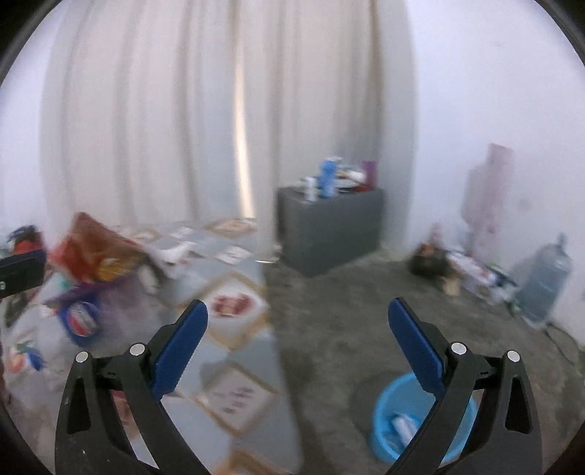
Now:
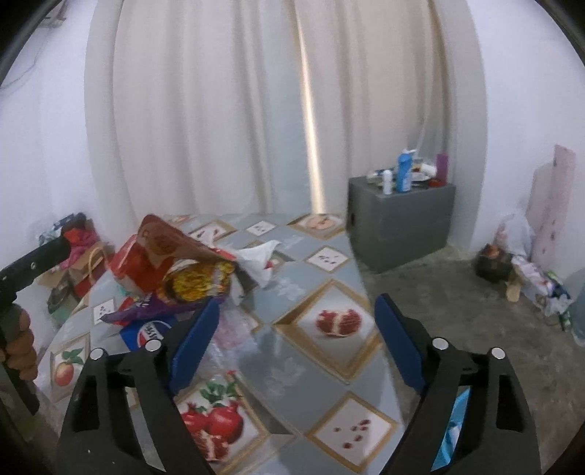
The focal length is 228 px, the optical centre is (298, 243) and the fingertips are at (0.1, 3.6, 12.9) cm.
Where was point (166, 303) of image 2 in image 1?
[88, 284]
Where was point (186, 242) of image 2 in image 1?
[110, 236]
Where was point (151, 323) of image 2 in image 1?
[77, 304]
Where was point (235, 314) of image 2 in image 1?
[147, 299]
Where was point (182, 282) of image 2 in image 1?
[105, 269]
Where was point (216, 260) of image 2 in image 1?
[132, 252]
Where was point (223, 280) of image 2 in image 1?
[135, 267]
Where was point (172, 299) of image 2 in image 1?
[93, 281]
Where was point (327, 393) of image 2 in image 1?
[214, 363]
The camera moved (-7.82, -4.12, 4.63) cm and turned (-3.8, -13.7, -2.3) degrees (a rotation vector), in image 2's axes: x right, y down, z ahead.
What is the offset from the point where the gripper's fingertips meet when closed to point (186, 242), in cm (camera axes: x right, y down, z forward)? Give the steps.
Match in image 1: (110, 236)
Lens distortion: too large to triangulate
Depth by eye ≈ 24.9 cm
Right of the camera ≈ -13.4 cm
Down from the camera ≈ -0.1 cm
From the fingertips = (right, down, depth) - fingertips = (-13.4, -0.1, 24.9) - (0.1, 3.6, 12.9) = (-13.5, -3.7, 12.0) cm
Would the fingertips close on that exact spot? no
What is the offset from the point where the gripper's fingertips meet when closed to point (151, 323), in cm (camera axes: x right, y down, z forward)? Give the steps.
Match in image 1: (77, 304)
Lens distortion: noticeable, but triangulation still works here
Corrected for the turn = (77, 304) rotated by (3.8, 13.7, 2.3) degrees = (165, 273)
Parallax in y = 273 - 323 = -50 px
Pixels from centre = 273 - 243 = 30 px
Depth = (focal length × move down - pixels from centre × move ahead) / parallax = (228 × (-4.12) - 30 × 4.63) / (-50) = (-939.36 - 138.9) / (-50) = -1078.26 / (-50) = 21.6 cm
Right of the camera ≈ -17.6 cm
Down from the camera ≈ 9.6 cm
From the fingertips = (right, down, depth) - fingertips = (-17.6, 9.6, 21.6) - (0.1, 3.6, 12.9) = (-17.7, 6.0, 8.7) cm
Would the fingertips close on that exact spot? no
